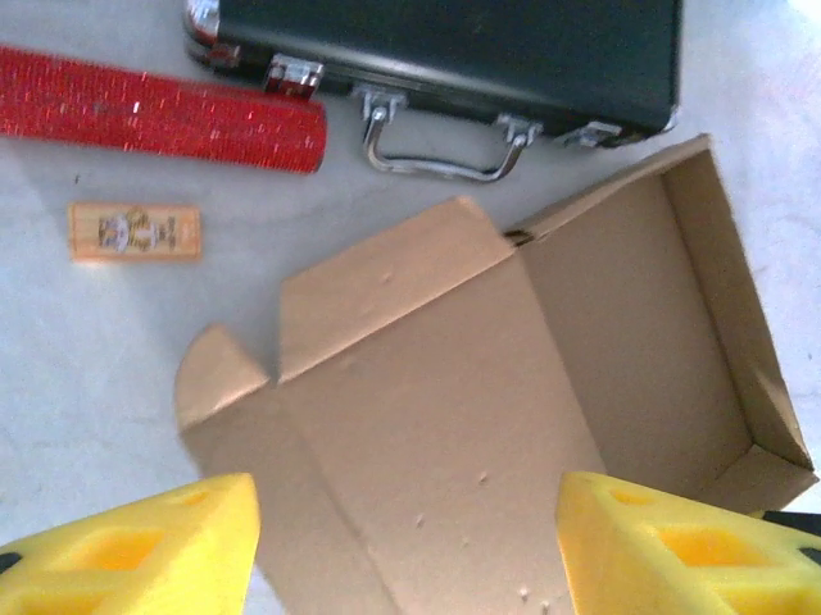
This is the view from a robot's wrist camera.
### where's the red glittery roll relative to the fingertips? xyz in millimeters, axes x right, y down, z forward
(-150, -126, 122)

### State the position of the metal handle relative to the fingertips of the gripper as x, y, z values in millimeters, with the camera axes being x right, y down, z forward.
(-14, -149, 187)

